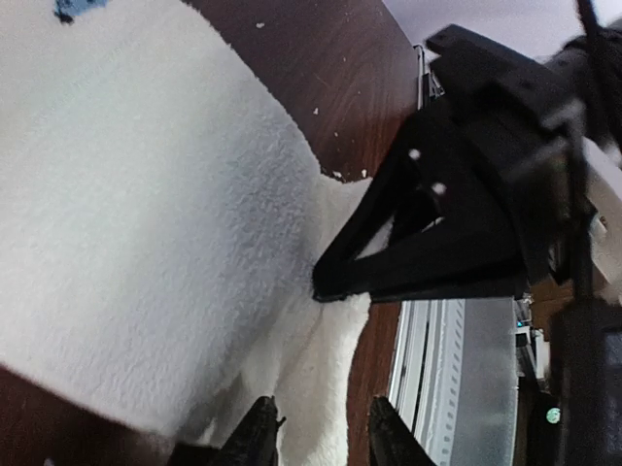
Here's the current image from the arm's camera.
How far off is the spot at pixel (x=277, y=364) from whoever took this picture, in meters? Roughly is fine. ~0.12 meters
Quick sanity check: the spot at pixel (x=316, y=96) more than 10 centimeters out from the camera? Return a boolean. true
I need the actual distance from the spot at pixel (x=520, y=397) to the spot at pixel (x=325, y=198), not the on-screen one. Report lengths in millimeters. ~788 millimeters
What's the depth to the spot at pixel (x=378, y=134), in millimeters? ~249 millimeters
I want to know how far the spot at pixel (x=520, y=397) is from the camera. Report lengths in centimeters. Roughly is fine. ~64 centimeters
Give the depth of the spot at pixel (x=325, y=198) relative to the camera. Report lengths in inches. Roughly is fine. ~7 inches
